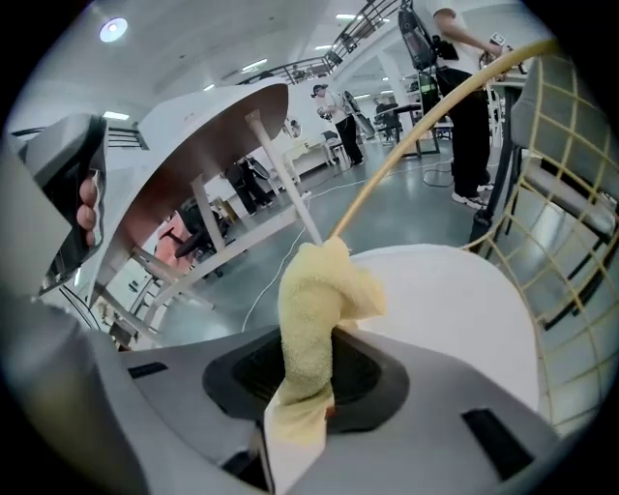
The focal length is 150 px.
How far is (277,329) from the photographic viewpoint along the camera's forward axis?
0.282ft

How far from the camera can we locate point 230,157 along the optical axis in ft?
1.410

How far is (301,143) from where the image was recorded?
2.813m

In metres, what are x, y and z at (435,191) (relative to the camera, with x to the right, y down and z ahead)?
(1.106, -0.498, 0.997)

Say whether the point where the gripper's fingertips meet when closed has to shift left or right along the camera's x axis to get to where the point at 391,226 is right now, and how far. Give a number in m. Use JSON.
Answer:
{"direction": "right", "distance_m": 0.581}

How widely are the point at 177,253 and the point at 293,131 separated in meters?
3.269

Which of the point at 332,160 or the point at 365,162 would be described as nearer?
the point at 365,162

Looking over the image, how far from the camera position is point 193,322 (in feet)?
3.254

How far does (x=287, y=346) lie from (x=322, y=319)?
0.094 feet

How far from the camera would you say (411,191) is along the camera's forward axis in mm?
1151

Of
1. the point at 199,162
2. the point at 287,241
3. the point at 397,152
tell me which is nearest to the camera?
the point at 397,152

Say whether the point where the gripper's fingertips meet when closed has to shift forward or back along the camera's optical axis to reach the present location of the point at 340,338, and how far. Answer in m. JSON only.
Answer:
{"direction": "back", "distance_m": 0.030}

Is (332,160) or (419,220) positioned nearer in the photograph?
(419,220)

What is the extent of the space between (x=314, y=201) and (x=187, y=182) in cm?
159.2

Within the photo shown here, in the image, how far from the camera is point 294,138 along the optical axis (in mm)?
2817

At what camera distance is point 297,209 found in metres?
0.340

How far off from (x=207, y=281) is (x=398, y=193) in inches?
85.34

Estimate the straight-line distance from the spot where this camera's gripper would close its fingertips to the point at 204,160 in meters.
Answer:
0.424

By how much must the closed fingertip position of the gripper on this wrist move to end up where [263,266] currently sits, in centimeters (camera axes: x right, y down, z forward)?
(-38.6, 10.0, 106.7)

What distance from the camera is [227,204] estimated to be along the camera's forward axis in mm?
2664

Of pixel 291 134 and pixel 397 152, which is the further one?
pixel 291 134

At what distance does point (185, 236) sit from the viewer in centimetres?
139.3

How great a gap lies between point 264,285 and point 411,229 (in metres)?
1.086

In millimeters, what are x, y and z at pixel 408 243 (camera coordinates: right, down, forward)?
(601, -31, 789)

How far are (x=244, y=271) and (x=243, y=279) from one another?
0.389 feet

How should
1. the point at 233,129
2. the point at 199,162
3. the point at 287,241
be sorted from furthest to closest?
the point at 287,241, the point at 199,162, the point at 233,129

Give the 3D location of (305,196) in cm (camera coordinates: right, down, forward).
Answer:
(-8.1, -77.0, 209.5)
